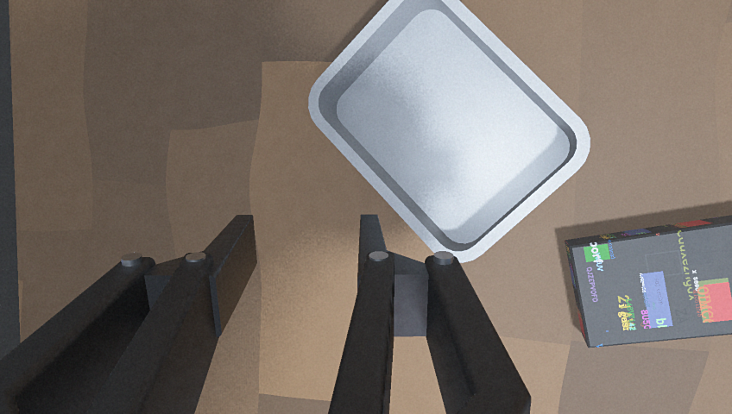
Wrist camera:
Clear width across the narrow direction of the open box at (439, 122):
2.6 inches
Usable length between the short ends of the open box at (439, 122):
3.6 inches
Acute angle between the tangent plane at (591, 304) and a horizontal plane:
0 degrees
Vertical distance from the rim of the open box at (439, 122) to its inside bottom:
0.9 inches
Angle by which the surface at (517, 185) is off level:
0 degrees
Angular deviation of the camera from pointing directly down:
16 degrees
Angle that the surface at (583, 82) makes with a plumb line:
90 degrees
